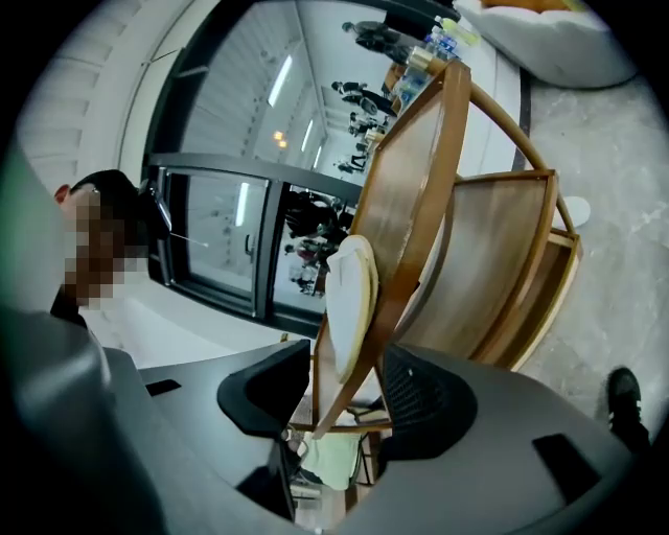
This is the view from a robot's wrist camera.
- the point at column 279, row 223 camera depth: 78 cm.
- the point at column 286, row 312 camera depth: 109 cm.
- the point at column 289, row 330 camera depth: 96 cm.
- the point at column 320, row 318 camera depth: 115 cm.
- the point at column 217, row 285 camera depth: 98 cm.
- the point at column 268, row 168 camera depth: 61 cm.
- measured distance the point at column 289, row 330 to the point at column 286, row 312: 16 cm.
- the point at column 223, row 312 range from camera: 89 cm.
